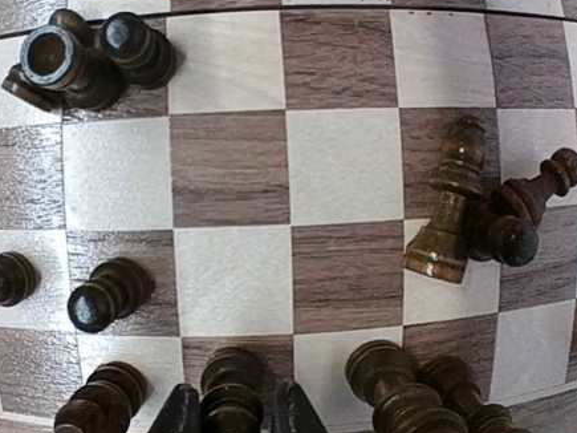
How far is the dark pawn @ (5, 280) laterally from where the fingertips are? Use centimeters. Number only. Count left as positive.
+6.2
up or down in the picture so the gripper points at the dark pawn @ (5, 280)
up
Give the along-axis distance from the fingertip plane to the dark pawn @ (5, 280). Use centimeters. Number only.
2.4
